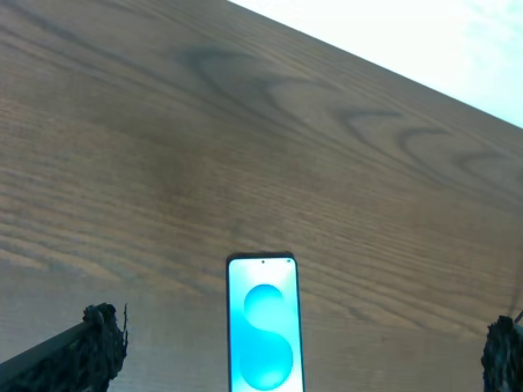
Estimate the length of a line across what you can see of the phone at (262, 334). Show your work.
True size ≈ 7.3 cm
Endpoints: (229, 335), (300, 333)
Size in the image = sqrt((300 - 229)^2 + (335 - 333)^2) = 71 px
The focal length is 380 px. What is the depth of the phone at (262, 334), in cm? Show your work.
Distance = focal length * true size / size in the image = 380 * 7.3 / 71 = 39.1 cm
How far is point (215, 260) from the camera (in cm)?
38.0
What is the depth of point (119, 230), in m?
0.352
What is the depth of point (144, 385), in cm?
33.0
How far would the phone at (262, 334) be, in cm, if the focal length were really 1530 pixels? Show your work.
Distance = focal length * true size / size in the image = 1530 * 7.3 / 71 = 157.3 cm
